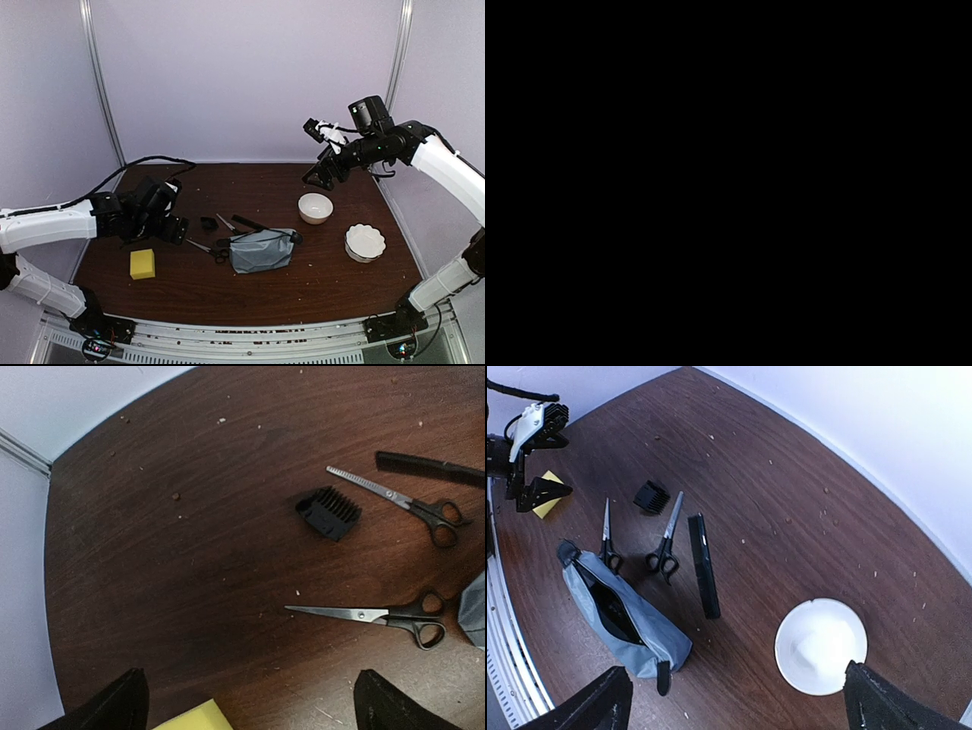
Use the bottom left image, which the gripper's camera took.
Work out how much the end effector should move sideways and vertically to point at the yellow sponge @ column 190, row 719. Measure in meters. In the plane perpendicular to the gripper's axis, the tool must move to align with the yellow sponge @ column 190, row 719 by 0.053 m left and 0.120 m down.
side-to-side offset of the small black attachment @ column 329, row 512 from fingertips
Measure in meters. The sideways correction needed to align the end effector with the small black attachment @ column 329, row 512 is 0.072 m right.
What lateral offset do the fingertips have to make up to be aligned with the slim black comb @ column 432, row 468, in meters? Measured sideways from the fingers, the position of the slim black comb @ column 432, row 468 is 0.194 m right.
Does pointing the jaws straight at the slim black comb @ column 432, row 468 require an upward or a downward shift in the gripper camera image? In the gripper's camera frame, the direction toward the slim black comb @ column 432, row 468 is up.
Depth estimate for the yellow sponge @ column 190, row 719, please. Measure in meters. The range from the camera to the yellow sponge @ column 190, row 719 is 0.188 m.
